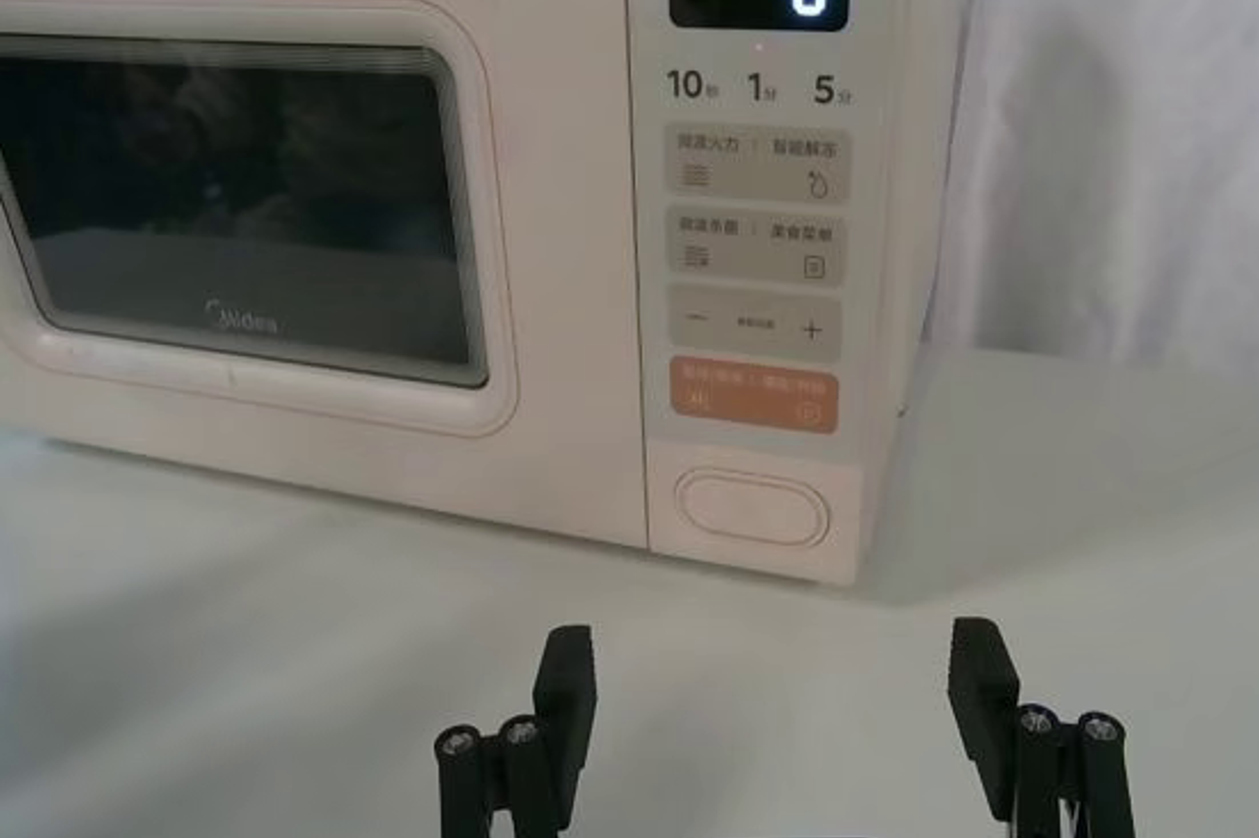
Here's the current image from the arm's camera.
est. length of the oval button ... 0.057 m
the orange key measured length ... 0.058 m
